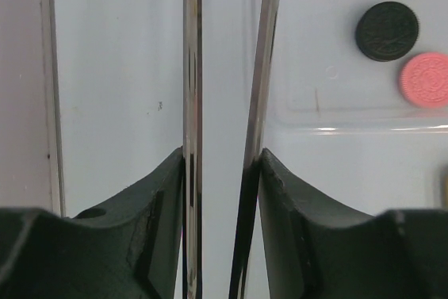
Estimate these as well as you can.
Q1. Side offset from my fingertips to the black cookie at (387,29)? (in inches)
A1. right: 5.0 in

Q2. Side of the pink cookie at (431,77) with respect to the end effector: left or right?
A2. right

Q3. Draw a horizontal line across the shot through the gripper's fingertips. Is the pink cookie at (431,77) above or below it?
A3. above

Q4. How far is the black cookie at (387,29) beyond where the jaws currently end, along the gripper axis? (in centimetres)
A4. 12.4 cm

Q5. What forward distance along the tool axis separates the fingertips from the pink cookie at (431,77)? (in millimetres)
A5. 95 mm

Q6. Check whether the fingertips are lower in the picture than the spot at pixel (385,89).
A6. yes

